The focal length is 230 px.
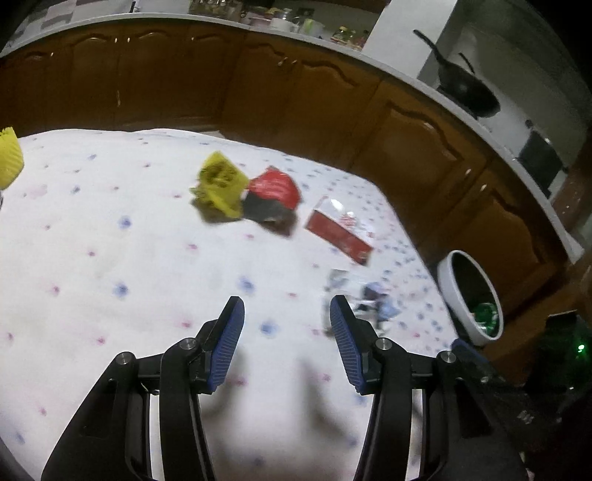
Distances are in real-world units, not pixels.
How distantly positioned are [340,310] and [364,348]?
0.03 meters

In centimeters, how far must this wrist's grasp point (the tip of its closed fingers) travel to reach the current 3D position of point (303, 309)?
7.8

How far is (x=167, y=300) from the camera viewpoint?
0.16 metres

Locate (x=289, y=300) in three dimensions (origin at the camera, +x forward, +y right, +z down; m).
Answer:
(0.202, 0.004, 0.052)

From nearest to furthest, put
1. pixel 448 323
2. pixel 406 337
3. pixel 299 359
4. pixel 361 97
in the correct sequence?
pixel 299 359
pixel 406 337
pixel 448 323
pixel 361 97

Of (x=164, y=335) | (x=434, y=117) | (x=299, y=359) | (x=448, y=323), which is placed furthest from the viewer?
(x=434, y=117)

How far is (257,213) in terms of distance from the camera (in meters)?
0.24

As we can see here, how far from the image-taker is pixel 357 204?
36.0 cm

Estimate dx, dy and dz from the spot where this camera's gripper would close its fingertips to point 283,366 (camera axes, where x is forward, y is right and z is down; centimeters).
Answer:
(3.0, -0.1, 6.1)

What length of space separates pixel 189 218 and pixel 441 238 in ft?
2.52

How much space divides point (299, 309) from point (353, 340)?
123 mm

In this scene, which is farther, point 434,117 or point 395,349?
point 434,117

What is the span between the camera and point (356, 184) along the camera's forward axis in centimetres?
41.4

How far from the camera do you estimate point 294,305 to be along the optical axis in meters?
0.20

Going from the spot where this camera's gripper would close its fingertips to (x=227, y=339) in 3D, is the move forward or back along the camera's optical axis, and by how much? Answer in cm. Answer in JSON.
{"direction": "back", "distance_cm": 4.3}

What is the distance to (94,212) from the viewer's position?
176mm

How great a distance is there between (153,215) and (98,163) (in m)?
0.14

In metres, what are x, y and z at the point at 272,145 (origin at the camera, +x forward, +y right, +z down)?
(1.076, -0.063, -0.493)

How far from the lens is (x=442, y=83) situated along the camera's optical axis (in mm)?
581

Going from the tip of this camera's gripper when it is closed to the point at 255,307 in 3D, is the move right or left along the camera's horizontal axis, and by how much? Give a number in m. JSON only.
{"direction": "left", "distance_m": 0.025}

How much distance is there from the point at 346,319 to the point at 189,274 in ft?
0.46

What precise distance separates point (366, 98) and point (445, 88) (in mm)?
377

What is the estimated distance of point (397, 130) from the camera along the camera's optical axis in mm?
639

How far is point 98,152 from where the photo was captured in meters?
0.23

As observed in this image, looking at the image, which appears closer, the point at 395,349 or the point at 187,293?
the point at 395,349

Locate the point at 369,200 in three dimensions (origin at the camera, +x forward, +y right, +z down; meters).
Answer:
(0.386, 0.151, -0.078)

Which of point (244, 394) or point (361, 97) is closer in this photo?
point (244, 394)
